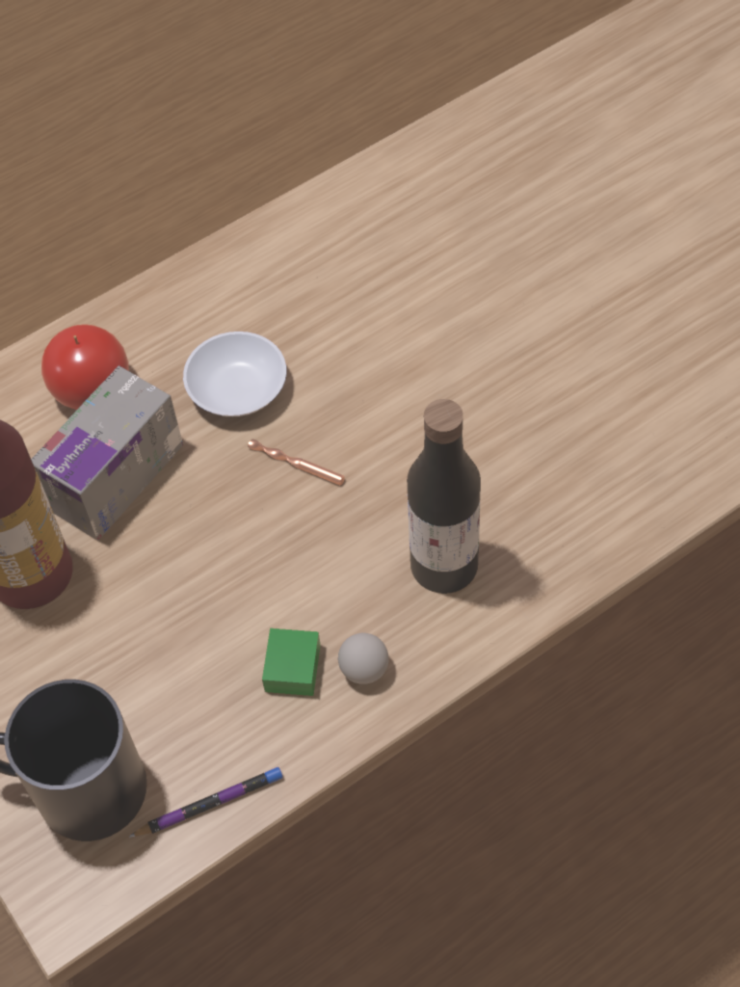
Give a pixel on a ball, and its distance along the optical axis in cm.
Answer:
(363, 658), 131.6 cm

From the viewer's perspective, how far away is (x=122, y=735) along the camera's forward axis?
3.975 ft

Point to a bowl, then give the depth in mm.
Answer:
(234, 373), 1521 mm

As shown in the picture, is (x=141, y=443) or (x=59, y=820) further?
(x=141, y=443)

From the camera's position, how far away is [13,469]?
124.8 centimetres

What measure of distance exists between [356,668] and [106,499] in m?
0.278

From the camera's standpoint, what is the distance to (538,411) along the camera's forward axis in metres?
1.488

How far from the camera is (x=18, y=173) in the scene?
2.730 m

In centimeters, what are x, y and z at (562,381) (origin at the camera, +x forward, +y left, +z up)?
(150.5, -18.2, 10.6)

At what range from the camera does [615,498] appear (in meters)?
1.434

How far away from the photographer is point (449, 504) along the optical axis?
1269 mm

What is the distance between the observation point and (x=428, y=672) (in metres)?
1.351

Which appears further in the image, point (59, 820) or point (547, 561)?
point (547, 561)

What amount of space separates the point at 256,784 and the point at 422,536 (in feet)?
0.799

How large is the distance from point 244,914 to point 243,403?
820mm

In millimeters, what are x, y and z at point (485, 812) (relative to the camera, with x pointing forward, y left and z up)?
(2092, -151, -419)

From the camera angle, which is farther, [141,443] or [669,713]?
[669,713]

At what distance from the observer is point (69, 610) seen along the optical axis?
139.7 cm

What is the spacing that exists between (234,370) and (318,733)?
384mm
